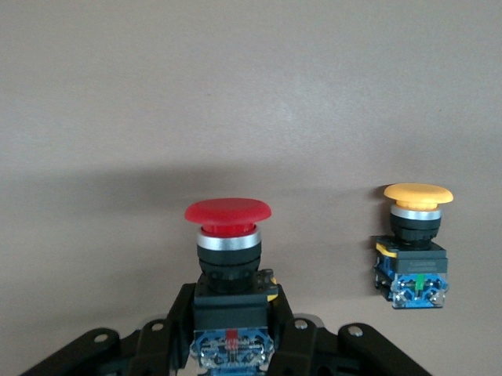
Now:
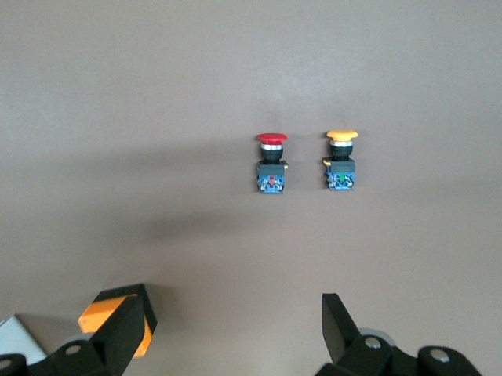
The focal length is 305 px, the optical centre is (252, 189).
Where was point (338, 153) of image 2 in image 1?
[411, 233]
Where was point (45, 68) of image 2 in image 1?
out of view
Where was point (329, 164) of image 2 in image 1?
[391, 256]
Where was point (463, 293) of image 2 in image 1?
out of view
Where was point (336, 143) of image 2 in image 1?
[406, 213]
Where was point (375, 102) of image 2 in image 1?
[474, 130]
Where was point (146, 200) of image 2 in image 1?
[15, 318]
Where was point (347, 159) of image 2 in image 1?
[430, 246]
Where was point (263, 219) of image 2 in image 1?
hidden
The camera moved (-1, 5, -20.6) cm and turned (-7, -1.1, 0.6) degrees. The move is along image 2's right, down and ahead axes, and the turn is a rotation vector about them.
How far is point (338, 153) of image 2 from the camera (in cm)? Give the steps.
Match in image 1: (411, 233)
Lens distortion: small
With the camera's turn undone = (411, 233) rotated by (7, 1.1, -0.6) degrees = (417, 194)
Shift in x = 417 - 338 = 79 px
Pixels from centre = 417 - 252 = 165 px
Depth = (focal length * move right - pixels from centre * move ahead) / shift = (305 * (-1) - 165 * (-20.6)) / 79 = (-305 - (-3399)) / 79 = 3094 / 79 = 39.2 cm
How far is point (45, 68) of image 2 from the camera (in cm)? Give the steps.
Match in image 1: out of view, so can't triangulate
Depth by eye ≈ 38.1 cm
